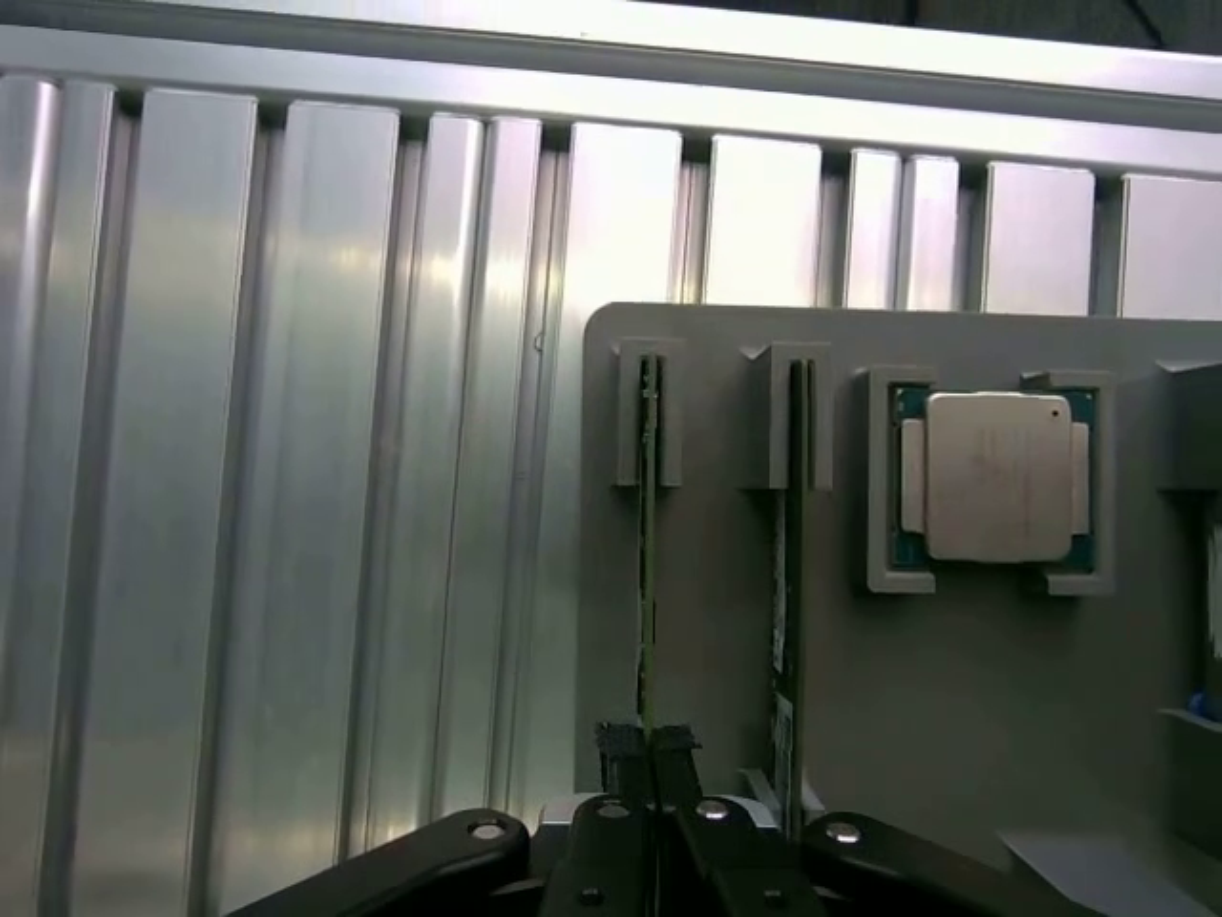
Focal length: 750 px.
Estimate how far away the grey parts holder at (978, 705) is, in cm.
20.6
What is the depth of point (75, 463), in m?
0.204
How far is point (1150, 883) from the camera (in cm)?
18.2
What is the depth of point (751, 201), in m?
0.211
